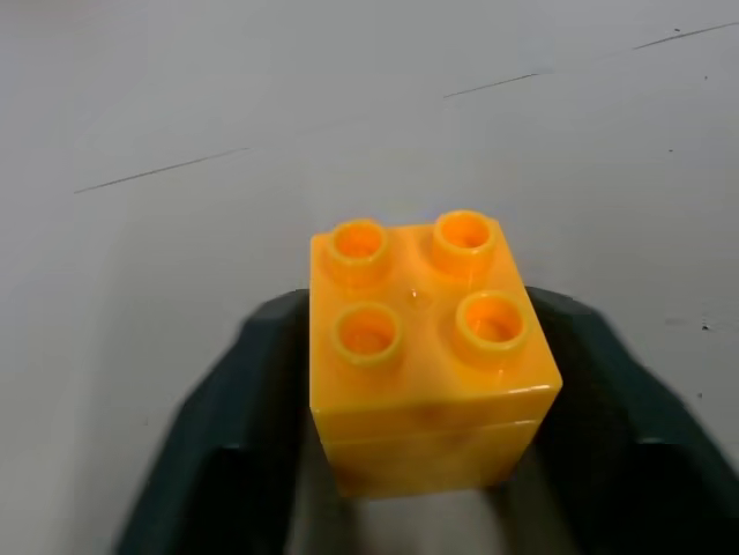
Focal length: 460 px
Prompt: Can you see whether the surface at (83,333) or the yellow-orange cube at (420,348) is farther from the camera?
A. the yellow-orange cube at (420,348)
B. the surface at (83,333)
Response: B. the surface at (83,333)

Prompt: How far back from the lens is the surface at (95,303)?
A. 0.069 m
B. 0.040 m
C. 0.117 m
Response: C. 0.117 m

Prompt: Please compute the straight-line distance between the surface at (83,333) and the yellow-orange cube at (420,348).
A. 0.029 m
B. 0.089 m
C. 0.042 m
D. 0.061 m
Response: B. 0.089 m

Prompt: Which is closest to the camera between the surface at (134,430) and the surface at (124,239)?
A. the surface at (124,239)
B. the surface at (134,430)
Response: B. the surface at (134,430)

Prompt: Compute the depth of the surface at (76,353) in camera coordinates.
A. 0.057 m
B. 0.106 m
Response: B. 0.106 m

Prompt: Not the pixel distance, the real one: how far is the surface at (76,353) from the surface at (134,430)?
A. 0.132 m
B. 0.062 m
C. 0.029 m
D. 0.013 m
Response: C. 0.029 m

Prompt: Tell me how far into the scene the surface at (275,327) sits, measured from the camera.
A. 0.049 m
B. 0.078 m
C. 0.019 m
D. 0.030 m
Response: B. 0.078 m

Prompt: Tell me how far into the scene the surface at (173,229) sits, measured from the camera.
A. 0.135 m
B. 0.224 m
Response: A. 0.135 m

